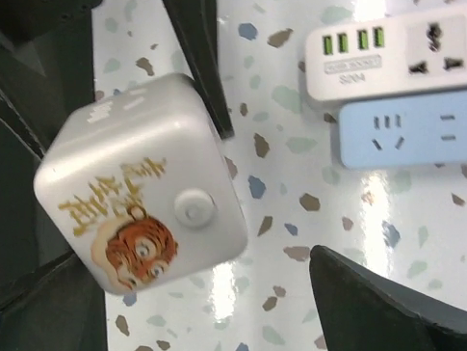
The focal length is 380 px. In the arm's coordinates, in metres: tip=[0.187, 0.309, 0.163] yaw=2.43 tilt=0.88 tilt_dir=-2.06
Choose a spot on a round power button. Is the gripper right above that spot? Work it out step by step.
Round power button: at (194, 205)
Going straight down, the gripper lands at: (201, 254)
Error right in the picture ≈ 0.007 m
Error up in the picture ≈ 0.019 m
Picture right, in the arm's axes = (cos(yaw), sin(yaw)) = (cos(2.43), sin(2.43)) = (-0.757, 0.653)
Picture up, in the arm's axes = (-sin(yaw), cos(yaw)) = (-0.653, -0.757)
Move = error right × picture right + error up × picture up = 0.007 × (-0.757, 0.653) + 0.019 × (-0.653, -0.757) = (-0.018, -0.010) m
New position = tip + move = (0.187, 0.309) + (-0.018, -0.010) = (0.169, 0.299) m
Distance to move = √((-0.018)² + (-0.010)²) = 0.021 m
Lined up (within 0.02 m)? 0.021 ≥ 0.02, so no
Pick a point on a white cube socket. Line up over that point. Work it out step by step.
White cube socket: at (134, 186)
Going straight down, the gripper lands at: (201, 254)
Error right in the picture ≈ -0.010 m
Error up in the picture ≈ 0.025 m
Picture right, in the arm's axes = (cos(yaw), sin(yaw)) = (cos(2.43), sin(2.43)) = (-0.757, 0.653)
Picture up, in the arm's axes = (-sin(yaw), cos(yaw)) = (-0.653, -0.757)
Move = error right × picture right + error up × picture up = -0.010 × (-0.757, 0.653) + 0.025 × (-0.653, -0.757) = (-0.009, -0.025) m
New position = tip + move = (0.187, 0.309) + (-0.009, -0.025) = (0.178, 0.284) m
Distance to move = √((-0.009)² + (-0.025)²) = 0.027 m
Lined up to begin with (within 0.02 m)? 0.027 ≥ 0.02, so no
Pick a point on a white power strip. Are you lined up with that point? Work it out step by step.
White power strip: at (446, 48)
Going straight down, the gripper lands at: (201, 254)
Error right in the picture ≈ 0.123 m
Error up in the picture ≈ 0.114 m
Picture right, in the arm's axes = (cos(yaw), sin(yaw)) = (cos(2.43), sin(2.43)) = (-0.757, 0.653)
Picture up, in the arm's axes = (-sin(yaw), cos(yaw)) = (-0.653, -0.757)
Move = error right × picture right + error up × picture up = 0.123 × (-0.757, 0.653) + 0.114 × (-0.653, -0.757) = (-0.168, -0.006) m
New position = tip + move = (0.187, 0.309) + (-0.168, -0.006) = (0.019, 0.303) m
Distance to move = √((-0.168)² + (-0.006)²) = 0.168 m
Lined up (within 0.02 m)? 0.168 ≥ 0.02, so no
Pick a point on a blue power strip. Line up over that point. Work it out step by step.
Blue power strip: at (459, 125)
Going straight down, the gripper lands at: (201, 254)
Error right in the picture ≈ 0.133 m
Error up in the picture ≈ 0.067 m
Picture right, in the arm's axes = (cos(yaw), sin(yaw)) = (cos(2.43), sin(2.43)) = (-0.757, 0.653)
Picture up, in the arm's axes = (-sin(yaw), cos(yaw)) = (-0.653, -0.757)
Move = error right × picture right + error up × picture up = 0.133 × (-0.757, 0.653) + 0.067 × (-0.653, -0.757) = (-0.144, 0.036) m
New position = tip + move = (0.187, 0.309) + (-0.144, 0.036) = (0.043, 0.345) m
Distance to move = √((-0.144)² + 0.036²) = 0.148 m
Lined up to begin with (within 0.02 m)? 0.148 ≥ 0.02, so no
